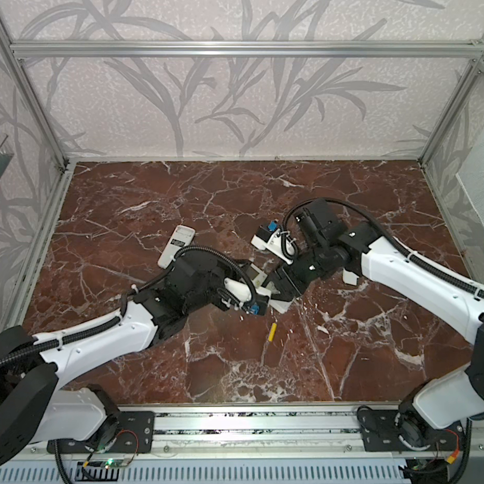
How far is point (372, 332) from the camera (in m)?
0.891
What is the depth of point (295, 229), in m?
1.080
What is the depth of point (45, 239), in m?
1.080
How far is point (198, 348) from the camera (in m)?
0.870
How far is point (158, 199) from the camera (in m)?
1.154
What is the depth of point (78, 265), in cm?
100.8
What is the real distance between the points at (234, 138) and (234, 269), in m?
0.670
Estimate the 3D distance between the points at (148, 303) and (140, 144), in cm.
73.4
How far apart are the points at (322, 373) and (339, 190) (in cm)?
54.9
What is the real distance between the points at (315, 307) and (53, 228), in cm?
75.7
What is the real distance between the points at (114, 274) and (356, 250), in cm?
64.3
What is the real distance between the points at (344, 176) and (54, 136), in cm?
92.1
